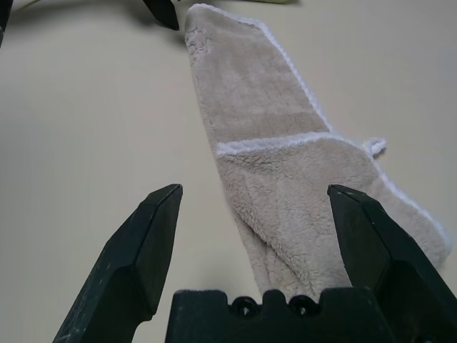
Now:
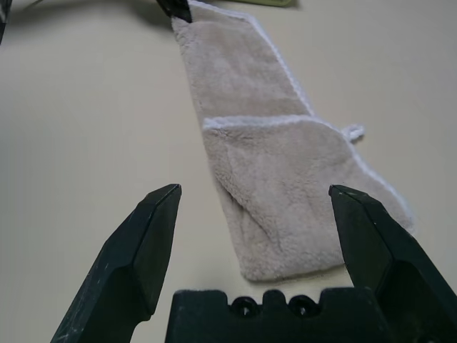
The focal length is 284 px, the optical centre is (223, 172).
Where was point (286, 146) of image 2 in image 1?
[308, 169]
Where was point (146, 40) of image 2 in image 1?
[149, 54]
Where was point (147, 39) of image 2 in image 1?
[150, 53]
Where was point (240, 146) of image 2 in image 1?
[259, 171]
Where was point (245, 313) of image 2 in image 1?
on the gripper
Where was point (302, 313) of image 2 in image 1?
on the gripper
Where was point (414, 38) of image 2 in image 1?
[430, 36]
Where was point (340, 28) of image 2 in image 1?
[352, 28]
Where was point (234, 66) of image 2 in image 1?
[245, 78]
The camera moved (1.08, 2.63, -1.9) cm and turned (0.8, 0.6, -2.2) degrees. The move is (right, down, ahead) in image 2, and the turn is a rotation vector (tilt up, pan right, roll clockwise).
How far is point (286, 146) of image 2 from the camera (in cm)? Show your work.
Match in image 1: (308, 169)
Lens distortion: small
With the camera's turn undone = (308, 169) rotated by (-0.8, -0.6, 2.2) degrees = (305, 176)
Parallax in y = 176 - 146 = 30 px
Pixels from centre = 176 - 172 = 4 px
Depth = (focal length × move down - pixels from centre × move ahead) / parallax = (284 × 2.63 - 4 × (-1.9)) / 30 = (746.92 - (-7.6)) / 30 = 754.52 / 30 = 25.2 cm
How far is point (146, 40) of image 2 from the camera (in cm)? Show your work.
Match in image 1: (149, 54)
Lens distortion: small
With the camera's turn undone = (149, 54) rotated by (-0.8, -0.6, 2.2) degrees = (151, 56)
Parallax in y = 56 - 40 = 16 px
Pixels from centre = 56 - 172 = -116 px
Depth = (focal length × move down - pixels from centre × move ahead) / parallax = (284 × 2.63 - (-116) × (-1.9)) / 16 = (746.92 - 220.4) / 16 = 526.52 / 16 = 32.9 cm
